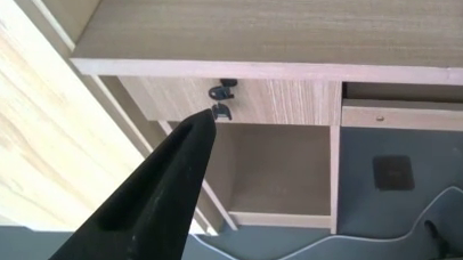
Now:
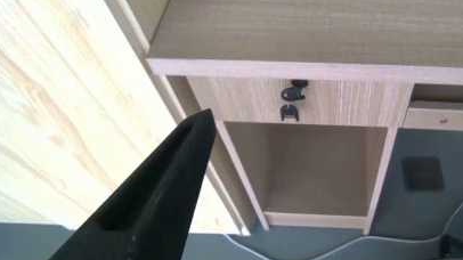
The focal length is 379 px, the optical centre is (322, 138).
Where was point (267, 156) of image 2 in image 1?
[232, 156]
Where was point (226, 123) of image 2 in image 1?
[170, 123]
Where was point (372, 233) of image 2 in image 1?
[339, 232]
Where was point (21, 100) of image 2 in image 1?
out of view
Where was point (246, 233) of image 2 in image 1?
[214, 233]
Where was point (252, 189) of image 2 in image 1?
[211, 189]
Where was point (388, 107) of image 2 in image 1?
[321, 106]
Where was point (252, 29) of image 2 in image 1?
[179, 28]
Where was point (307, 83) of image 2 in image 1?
[236, 82]
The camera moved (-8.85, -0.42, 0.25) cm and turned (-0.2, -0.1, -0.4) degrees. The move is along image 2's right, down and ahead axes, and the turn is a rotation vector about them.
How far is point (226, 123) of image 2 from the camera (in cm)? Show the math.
In image 1: (170, 123)
Lens distortion: small
With the camera's turn undone = (170, 123) rotated by (0.2, 0.1, 0.4) degrees = (171, 121)
Parallax in x = 171 - 226 = -55 px
Pixels from centre = 171 - 322 = -151 px
Depth = (focal length * move right - pixels from centre * move ahead) / parallax = (379 * (-8.85) - (-151) * 0.25) / (-55) = (-3354.15 - (-37.75)) / (-55) = -3316.4 / (-55) = 60.3 cm
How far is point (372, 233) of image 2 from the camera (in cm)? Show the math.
In image 1: (339, 232)
Lens distortion: small
With the camera's turn undone = (339, 232) rotated by (0.2, 0.1, 0.4) degrees = (339, 231)
Parallax in x = 339 - 372 = -33 px
Pixels from centre = 339 - 322 = 17 px
Depth = (focal length * move right - pixels from centre * move ahead) / parallax = (379 * (-8.85) - 17 * 0.25) / (-33) = (-3354.15 - 4.25) / (-33) = -3358.4 / (-33) = 101.8 cm
